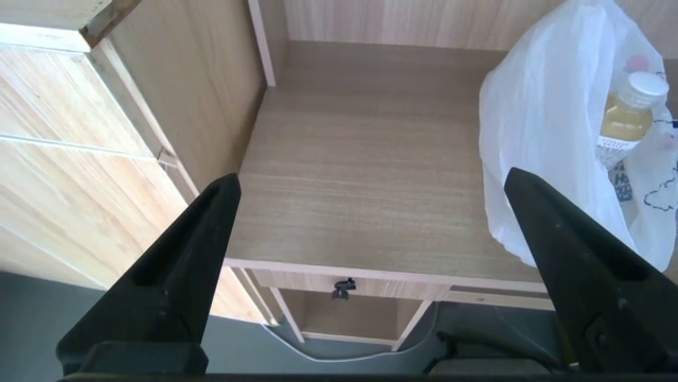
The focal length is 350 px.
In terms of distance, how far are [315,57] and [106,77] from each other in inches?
16.16

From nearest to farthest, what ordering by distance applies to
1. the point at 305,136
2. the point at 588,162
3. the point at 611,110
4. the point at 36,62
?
1. the point at 36,62
2. the point at 588,162
3. the point at 611,110
4. the point at 305,136

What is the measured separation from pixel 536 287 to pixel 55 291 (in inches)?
54.13

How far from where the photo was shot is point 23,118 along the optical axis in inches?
14.07

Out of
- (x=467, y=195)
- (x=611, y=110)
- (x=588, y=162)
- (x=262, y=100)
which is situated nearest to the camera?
(x=588, y=162)

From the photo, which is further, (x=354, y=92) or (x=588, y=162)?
(x=354, y=92)

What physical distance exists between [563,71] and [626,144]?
0.111m

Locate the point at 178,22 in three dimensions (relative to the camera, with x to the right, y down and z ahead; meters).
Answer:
(-0.163, -0.179, 0.358)

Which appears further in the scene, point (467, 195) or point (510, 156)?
point (467, 195)

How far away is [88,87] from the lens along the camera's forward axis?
30.0cm

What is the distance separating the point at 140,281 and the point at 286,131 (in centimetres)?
46.7

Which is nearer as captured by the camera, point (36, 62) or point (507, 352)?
point (36, 62)

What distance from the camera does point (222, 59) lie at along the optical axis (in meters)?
0.461

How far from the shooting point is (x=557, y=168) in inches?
13.66

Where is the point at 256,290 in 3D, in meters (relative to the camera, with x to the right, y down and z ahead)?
(-0.175, 0.204, 0.771)

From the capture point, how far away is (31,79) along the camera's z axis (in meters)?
0.305

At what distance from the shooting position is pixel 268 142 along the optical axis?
522mm

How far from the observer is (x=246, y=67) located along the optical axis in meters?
0.526

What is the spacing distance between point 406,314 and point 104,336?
775 mm

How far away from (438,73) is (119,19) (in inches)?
19.37

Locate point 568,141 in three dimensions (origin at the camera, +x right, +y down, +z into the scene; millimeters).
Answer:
(226, -54, 339)

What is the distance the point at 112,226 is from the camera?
0.553 metres

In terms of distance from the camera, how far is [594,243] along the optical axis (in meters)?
0.094
